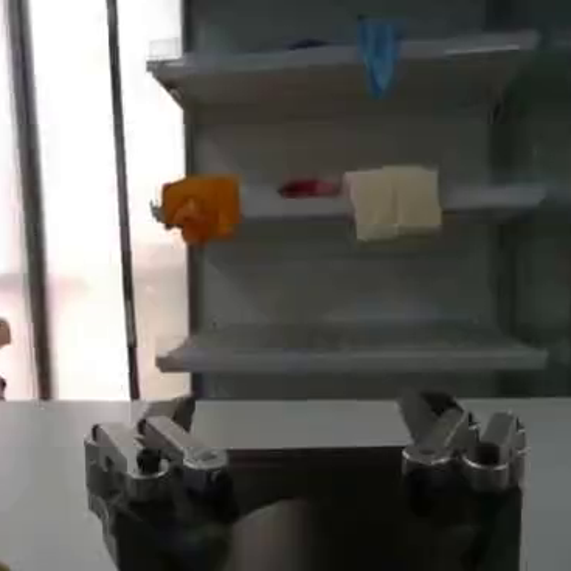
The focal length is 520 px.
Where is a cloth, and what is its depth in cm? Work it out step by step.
Position in the image: (394, 191)
Edges: (352, 208), (438, 195)
Span in pixels = √((438 − 352)² + (208 − 195)²) = 87 px
Actual span ≈ 19.0 cm
Depth = focal length × actual span ÷ span in pixels = 520 × 19.0 ÷ 87 = 113.6 cm
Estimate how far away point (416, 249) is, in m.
1.498
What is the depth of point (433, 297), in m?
1.507
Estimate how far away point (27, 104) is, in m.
1.857
